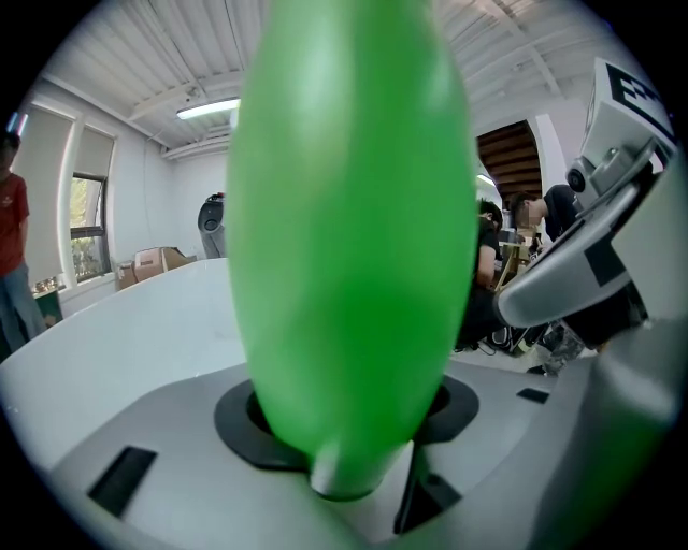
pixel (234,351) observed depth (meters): 0.66
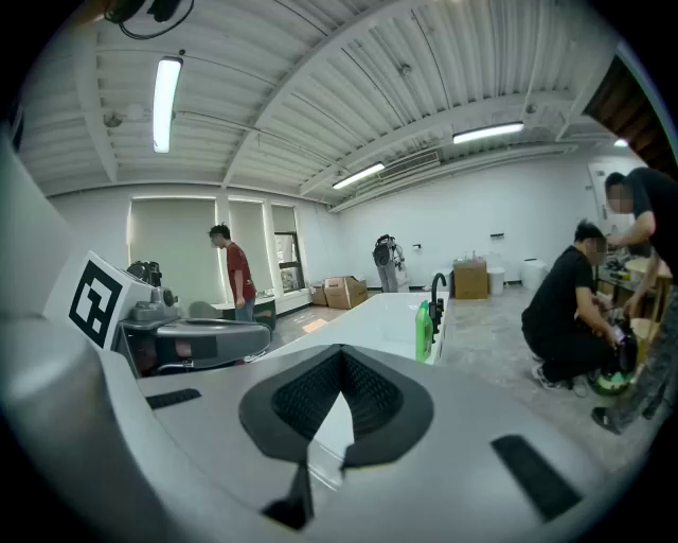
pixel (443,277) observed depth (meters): 0.76
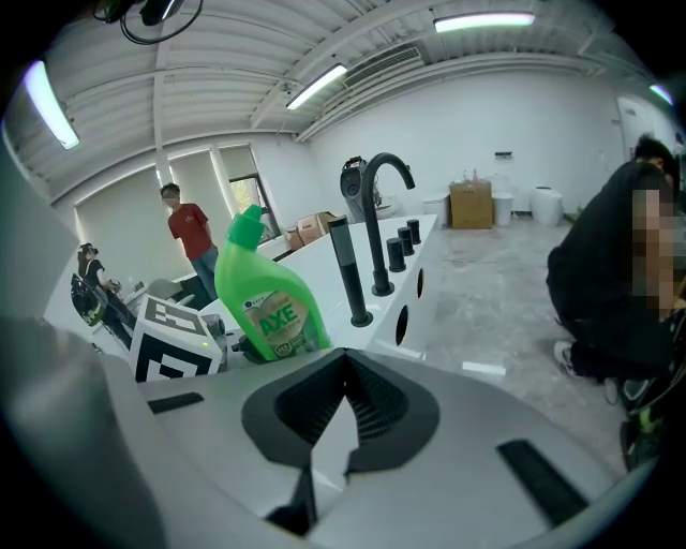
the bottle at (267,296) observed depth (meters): 0.14
